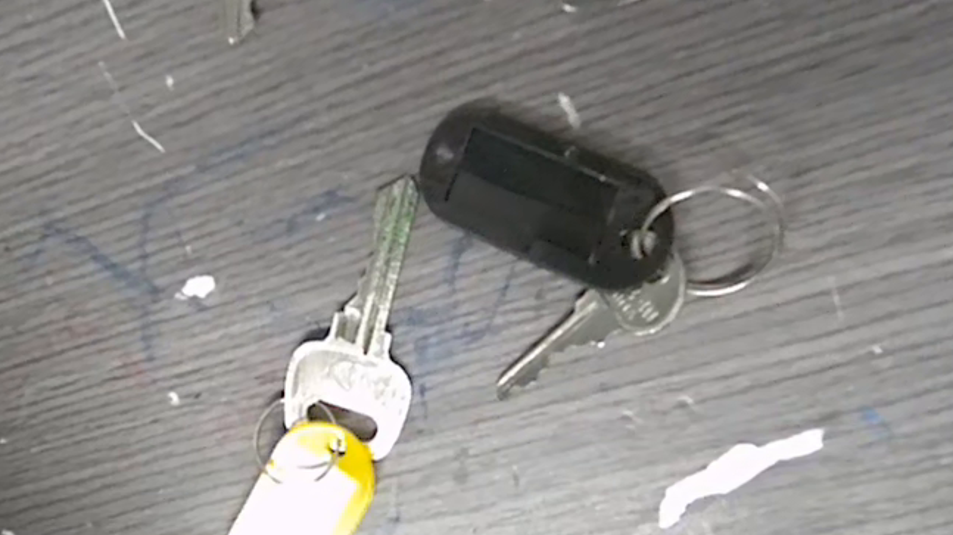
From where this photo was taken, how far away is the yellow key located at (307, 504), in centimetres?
It's roughly 20.7 cm from the lens.
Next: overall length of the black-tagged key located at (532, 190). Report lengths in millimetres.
I'd say 47 mm.
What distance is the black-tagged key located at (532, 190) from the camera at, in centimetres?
It's about 18.3 cm away.
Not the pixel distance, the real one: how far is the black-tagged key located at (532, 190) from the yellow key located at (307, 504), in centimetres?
The distance is about 7.7 cm.
